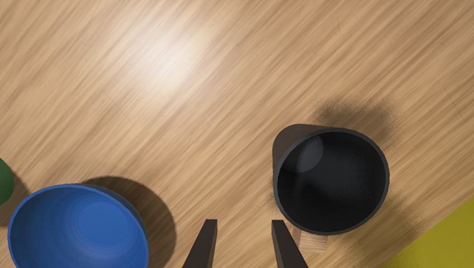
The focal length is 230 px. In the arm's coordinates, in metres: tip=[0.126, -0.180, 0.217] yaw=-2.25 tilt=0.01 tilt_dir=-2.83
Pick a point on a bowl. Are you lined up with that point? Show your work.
Bowl: at (77, 229)
Where the gripper would land: (241, 154)
Offset right in the image ≈ -0.205 m
Offset up in the image ≈ -0.098 m
Image right, in the arm's axes = (cos(yaw), sin(yaw)) = (cos(-2.25), sin(-2.25)) = (-0.628, -0.778)
Image up, in the arm's axes = (-sin(yaw), cos(yaw)) = (0.778, -0.628)
Move = offset right × image right + offset up × image up = -0.205 × (-0.628, -0.778) + (-0.098) × (0.778, -0.628) = (0.052, 0.221) m
Goal = tip + move = (0.126, -0.180) + (0.052, 0.221) = (0.178, 0.041) m
Distance to move = √(0.052² + 0.221²) = 0.227 m
Lined up (within 0.02 m)? 0.227 ≥ 0.02, so no
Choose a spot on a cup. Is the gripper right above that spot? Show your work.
Cup: at (328, 178)
Where the gripper would land: (241, 154)
Offset right in the image ≈ 0.090 m
Offset up in the image ≈ -0.015 m
Image right, in the arm's axes = (cos(yaw), sin(yaw)) = (cos(-2.25), sin(-2.25)) = (-0.628, -0.778)
Image up, in the arm's axes = (-sin(yaw), cos(yaw)) = (0.778, -0.628)
Move = offset right × image right + offset up × image up = 0.090 × (-0.628, -0.778) + (-0.015) × (0.778, -0.628) = (-0.068, -0.061) m
Goal = tip + move = (0.126, -0.180) + (-0.068, -0.061) = (0.058, -0.241) m
Distance to move = √((-0.068)² + (-0.061)²) = 0.091 m
Lined up (within 0.02 m)? 0.091 ≥ 0.02, so no
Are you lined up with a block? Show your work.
Block: at (309, 242)
Where the gripper would land: (241, 154)
Offset right in the image ≈ 0.077 m
Offset up in the image ≈ -0.094 m
Image right, in the arm's axes = (cos(yaw), sin(yaw)) = (cos(-2.25), sin(-2.25)) = (-0.628, -0.778)
Image up, in the arm's axes = (-sin(yaw), cos(yaw)) = (0.778, -0.628)
Move = offset right × image right + offset up × image up = 0.077 × (-0.628, -0.778) + (-0.094) × (0.778, -0.628) = (-0.121, -0.001) m
Goal = tip + move = (0.126, -0.180) + (-0.121, -0.001) = (0.005, -0.181) m
Distance to move = √((-0.121)² + (-0.001)²) = 0.121 m
Lined up (within 0.02 m)? 0.121 ≥ 0.02, so no
